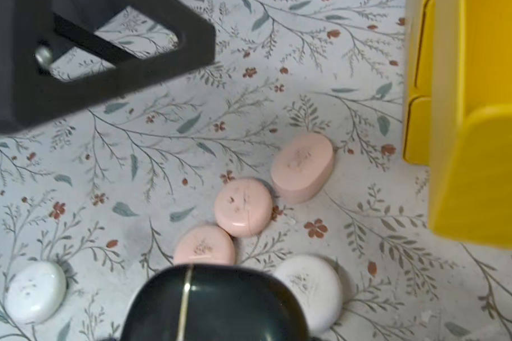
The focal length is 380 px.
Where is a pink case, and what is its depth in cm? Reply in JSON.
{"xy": [302, 164], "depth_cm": 31.0}
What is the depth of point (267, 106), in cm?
39.9
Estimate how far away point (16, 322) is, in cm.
31.5
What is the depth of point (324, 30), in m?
0.447
